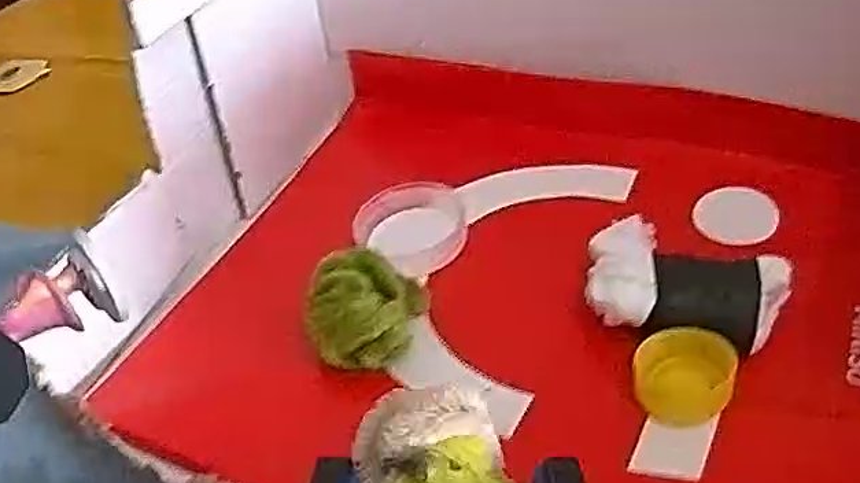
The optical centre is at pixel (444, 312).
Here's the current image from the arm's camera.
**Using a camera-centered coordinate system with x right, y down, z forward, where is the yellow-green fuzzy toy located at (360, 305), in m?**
(-0.024, 0.011, 0.254)

